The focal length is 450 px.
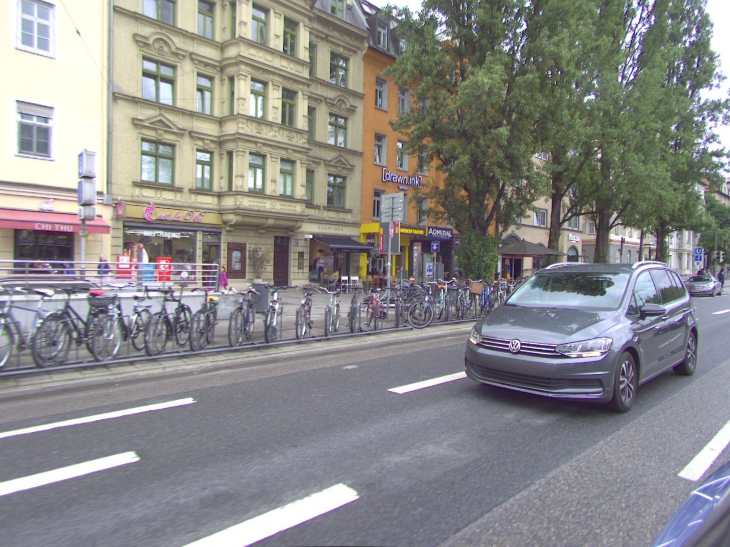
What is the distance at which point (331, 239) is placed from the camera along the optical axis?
78.6 ft

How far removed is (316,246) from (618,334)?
25.7 metres

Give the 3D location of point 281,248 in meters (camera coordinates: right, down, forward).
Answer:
(-4.36, -1.24, 23.40)

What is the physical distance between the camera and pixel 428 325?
37.9ft

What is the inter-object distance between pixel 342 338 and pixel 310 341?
729 mm

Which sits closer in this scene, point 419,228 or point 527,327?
point 527,327

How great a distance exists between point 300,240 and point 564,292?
59.4 feet

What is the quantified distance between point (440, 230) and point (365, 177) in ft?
20.4

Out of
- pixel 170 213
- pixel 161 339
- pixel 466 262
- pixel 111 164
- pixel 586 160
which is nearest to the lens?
pixel 161 339

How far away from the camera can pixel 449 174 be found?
20356mm

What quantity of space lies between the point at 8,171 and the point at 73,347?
13257 mm

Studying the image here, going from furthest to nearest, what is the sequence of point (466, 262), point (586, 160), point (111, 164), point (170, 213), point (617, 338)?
point (586, 160)
point (466, 262)
point (170, 213)
point (111, 164)
point (617, 338)

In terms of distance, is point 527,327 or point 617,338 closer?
point 617,338

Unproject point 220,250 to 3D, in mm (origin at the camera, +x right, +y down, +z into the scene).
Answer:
(-6776, -1062, 20921)

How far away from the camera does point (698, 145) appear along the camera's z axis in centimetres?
3614

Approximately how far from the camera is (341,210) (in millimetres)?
25749

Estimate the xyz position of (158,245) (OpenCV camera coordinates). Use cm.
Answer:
(-1288, -167, 2764)

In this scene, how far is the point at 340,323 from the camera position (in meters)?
10.8

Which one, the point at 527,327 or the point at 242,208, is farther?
the point at 242,208

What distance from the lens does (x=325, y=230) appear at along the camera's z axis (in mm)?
24990

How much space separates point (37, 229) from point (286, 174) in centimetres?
1061

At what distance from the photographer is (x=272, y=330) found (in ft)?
32.9

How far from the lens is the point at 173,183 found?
1948 cm
